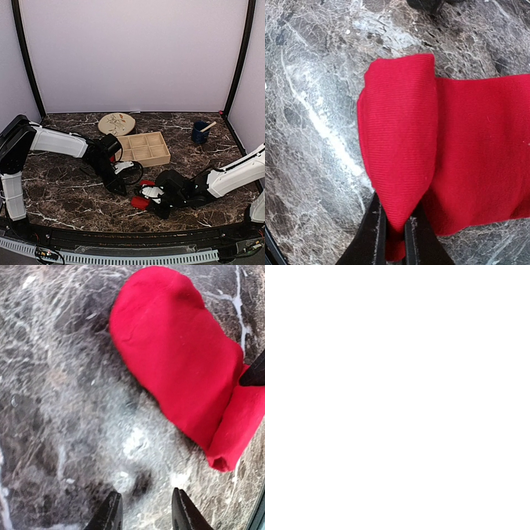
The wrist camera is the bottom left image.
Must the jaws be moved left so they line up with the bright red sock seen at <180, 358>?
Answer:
No.
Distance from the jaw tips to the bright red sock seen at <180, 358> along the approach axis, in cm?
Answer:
4 centimeters more.
